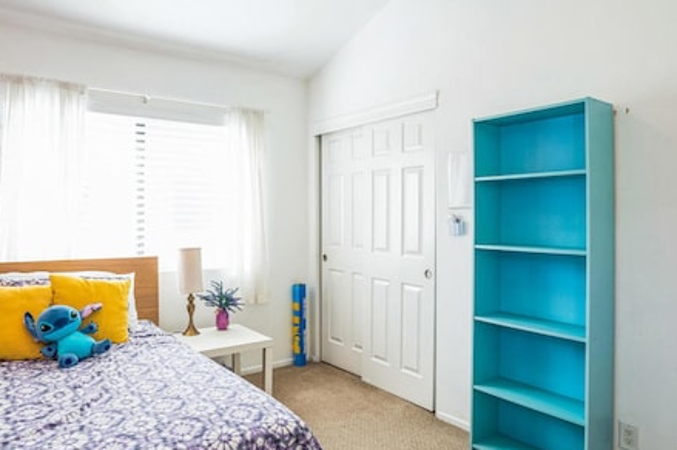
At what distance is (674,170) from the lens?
2.09 metres

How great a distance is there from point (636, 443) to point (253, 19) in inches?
127

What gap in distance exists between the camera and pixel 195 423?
5.02ft

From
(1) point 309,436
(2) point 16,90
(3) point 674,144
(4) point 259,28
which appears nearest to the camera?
(1) point 309,436

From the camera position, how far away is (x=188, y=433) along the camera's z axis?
1.46 m

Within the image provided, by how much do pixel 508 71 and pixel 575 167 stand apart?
67 cm

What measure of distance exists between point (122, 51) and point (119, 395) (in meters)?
2.41

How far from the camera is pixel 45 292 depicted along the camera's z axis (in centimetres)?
236

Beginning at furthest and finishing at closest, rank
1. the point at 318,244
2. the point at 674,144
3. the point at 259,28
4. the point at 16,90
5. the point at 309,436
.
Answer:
the point at 318,244, the point at 259,28, the point at 16,90, the point at 674,144, the point at 309,436

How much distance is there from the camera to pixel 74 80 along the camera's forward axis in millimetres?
2976

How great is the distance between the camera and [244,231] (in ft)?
11.9

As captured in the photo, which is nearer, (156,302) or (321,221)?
(156,302)

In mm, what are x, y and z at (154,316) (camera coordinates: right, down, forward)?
(-1272, 631, 3166)

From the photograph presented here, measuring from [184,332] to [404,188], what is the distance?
1.83 m

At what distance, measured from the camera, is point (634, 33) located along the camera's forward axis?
2189 millimetres

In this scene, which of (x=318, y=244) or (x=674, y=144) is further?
(x=318, y=244)

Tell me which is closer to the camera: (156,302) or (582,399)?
(582,399)

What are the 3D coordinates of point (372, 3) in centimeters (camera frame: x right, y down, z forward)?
(23, -156, 329)

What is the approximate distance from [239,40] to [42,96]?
1365 mm

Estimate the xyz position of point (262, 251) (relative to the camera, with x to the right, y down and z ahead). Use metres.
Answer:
(-0.61, 0.21, 3.72)

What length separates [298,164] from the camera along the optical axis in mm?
4020

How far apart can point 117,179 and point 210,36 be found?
120 centimetres

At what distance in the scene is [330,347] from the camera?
13.1ft
